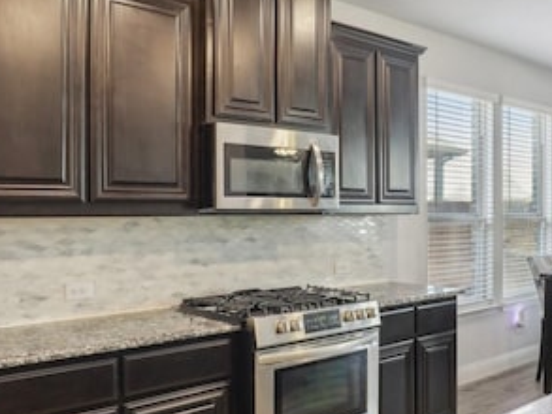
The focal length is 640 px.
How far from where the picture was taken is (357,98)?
367 centimetres

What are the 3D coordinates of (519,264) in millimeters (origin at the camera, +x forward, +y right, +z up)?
(5288, 2091, -495)

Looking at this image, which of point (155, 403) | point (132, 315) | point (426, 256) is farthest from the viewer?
point (426, 256)

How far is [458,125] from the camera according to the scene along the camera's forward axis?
476 centimetres

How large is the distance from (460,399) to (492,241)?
4.29ft

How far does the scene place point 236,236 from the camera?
3548mm

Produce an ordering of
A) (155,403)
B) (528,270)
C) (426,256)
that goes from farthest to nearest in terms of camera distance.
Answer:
(528,270), (426,256), (155,403)

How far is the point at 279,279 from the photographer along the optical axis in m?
3.72

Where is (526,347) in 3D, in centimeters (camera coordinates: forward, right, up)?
(540, 220, -124)

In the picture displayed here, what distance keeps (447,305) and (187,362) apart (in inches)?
67.0

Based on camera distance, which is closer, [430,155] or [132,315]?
[132,315]

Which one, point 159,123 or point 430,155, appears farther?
point 430,155

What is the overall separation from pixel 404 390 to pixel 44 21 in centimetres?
249

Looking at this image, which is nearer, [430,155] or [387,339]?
[387,339]

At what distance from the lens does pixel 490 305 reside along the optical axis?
5.00m

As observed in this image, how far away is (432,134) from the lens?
456cm

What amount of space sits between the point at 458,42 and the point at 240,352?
10.3 ft

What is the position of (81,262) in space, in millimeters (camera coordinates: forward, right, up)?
(3037, -849, -249)

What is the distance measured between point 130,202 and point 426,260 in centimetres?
243

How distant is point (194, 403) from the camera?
2688mm

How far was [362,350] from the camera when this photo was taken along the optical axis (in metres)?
3.13

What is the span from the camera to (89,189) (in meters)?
2.71

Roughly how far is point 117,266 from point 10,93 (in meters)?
0.94
